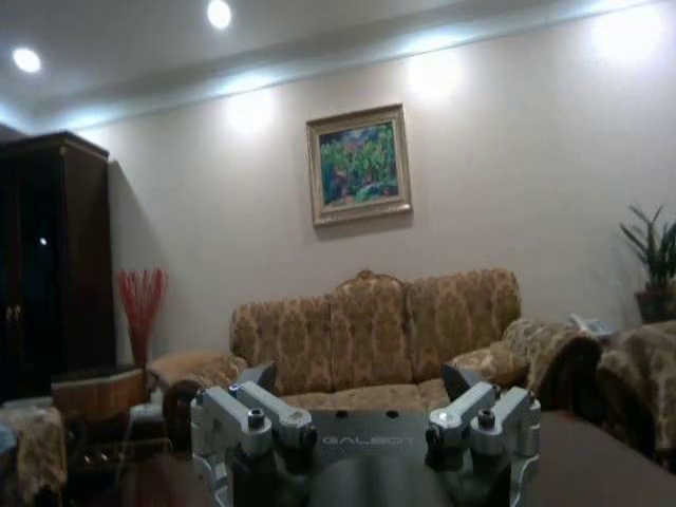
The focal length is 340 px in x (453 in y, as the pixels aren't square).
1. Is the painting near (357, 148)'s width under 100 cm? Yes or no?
yes
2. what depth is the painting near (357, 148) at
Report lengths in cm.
It's 278.9 cm away.
